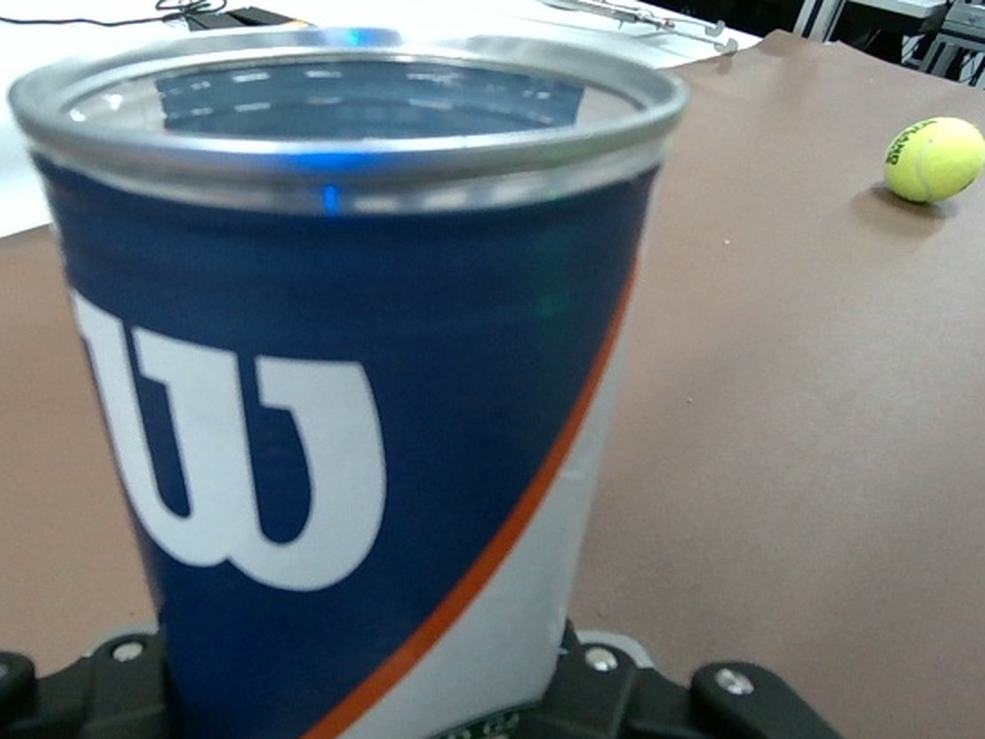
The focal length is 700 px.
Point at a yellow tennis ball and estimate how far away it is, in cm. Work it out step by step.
Position in the image: (933, 159)
Endpoints: (935, 118), (935, 201)
Apparent size = 201 - 118 = 83 px
Actual size ≈ 6.8 cm
Distance = focal length × actual size / apparent size = 700 × 6.8 / 83 = 57.3 cm
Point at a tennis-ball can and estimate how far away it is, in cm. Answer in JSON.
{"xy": [351, 244], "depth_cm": 6.2}
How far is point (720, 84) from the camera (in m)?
0.816
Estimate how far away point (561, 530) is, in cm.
8.7
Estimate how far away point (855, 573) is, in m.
0.286
